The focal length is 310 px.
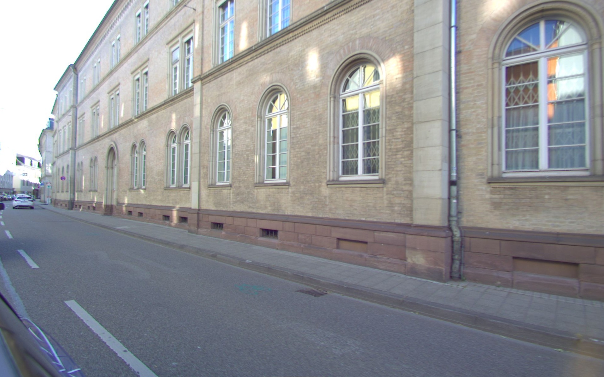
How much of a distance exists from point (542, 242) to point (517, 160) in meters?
1.51

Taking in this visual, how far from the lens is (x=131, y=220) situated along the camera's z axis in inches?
717

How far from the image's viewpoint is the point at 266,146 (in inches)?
377

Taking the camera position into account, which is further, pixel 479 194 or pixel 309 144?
pixel 309 144

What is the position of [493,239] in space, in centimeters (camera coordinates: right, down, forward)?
(331, 86, 530)

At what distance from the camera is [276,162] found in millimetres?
9913

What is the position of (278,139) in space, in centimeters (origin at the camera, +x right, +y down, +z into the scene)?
(-58, -149, 992)

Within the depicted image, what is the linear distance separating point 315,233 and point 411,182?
2.66m

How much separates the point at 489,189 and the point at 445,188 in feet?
2.42

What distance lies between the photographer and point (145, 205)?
17.1 m

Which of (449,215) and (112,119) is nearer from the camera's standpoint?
(449,215)

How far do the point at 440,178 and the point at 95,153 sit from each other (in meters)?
27.7

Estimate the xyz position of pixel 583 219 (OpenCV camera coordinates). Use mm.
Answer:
(4299, 464, 4724)

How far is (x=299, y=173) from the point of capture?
8.22 meters

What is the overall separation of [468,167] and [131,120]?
18.7m

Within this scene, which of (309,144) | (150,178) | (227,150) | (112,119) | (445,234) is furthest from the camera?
(112,119)

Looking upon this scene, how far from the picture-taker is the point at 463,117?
5715mm

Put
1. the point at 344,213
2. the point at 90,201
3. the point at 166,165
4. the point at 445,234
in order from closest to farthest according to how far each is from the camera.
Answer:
1. the point at 445,234
2. the point at 344,213
3. the point at 166,165
4. the point at 90,201

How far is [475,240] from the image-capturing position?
548cm

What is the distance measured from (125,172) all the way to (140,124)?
3.52m

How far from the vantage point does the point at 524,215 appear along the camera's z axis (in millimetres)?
5125

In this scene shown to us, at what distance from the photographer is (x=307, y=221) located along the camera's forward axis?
25.8 ft

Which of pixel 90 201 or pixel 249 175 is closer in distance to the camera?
pixel 249 175
